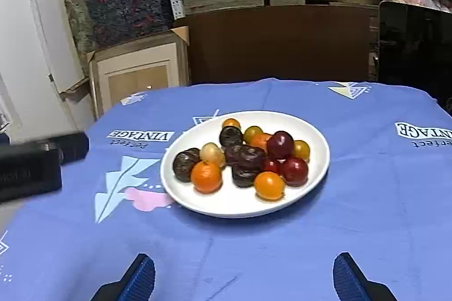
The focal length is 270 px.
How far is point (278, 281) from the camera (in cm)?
28.3
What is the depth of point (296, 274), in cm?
28.7
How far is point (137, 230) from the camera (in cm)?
36.2
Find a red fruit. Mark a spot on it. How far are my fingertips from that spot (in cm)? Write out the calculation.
Where the fingertips would meet: at (247, 260), depth ≈ 12.9 cm
Red fruit: at (295, 171), depth ≈ 36.2 cm
Ahead = object depth - fingertip depth = 36.2 - 12.9 = 23.3 cm
Right of the fingertips ≈ 6.5 cm
Down from the fingertips ≈ -5.4 cm
Straight-line distance = √(ahead² + right² + down²) = √(23.3² + 6.5² + (-5.4)²) = 24.8 cm
